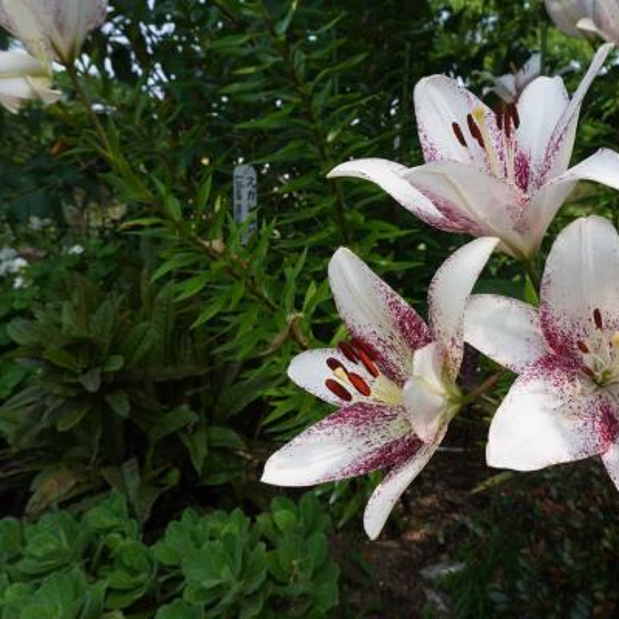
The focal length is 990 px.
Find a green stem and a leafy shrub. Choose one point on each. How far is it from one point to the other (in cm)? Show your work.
Green stem: at (157, 203), depth ≈ 75.2 cm
Leafy shrub: at (123, 401), depth ≈ 130.3 cm
Difference across the image ≈ 28.0 cm
Depth difference = 130.3 − 75.2 = 55.1 cm
Distance = √(difference across the image² + depth difference²) = √(28.0² + 55.1²) = 61.8 cm
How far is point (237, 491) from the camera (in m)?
1.357
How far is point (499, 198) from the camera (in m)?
0.491
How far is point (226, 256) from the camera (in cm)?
77.3
